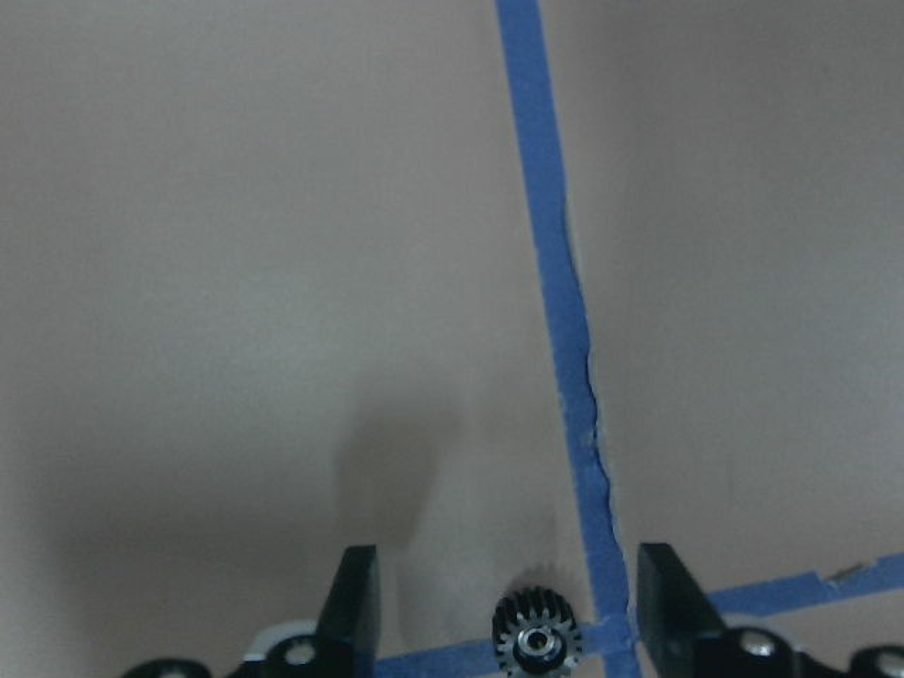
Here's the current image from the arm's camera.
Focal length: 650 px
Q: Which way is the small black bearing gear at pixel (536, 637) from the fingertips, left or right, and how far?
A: Right: 0.008 m
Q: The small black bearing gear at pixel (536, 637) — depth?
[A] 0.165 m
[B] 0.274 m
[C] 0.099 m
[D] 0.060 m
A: A
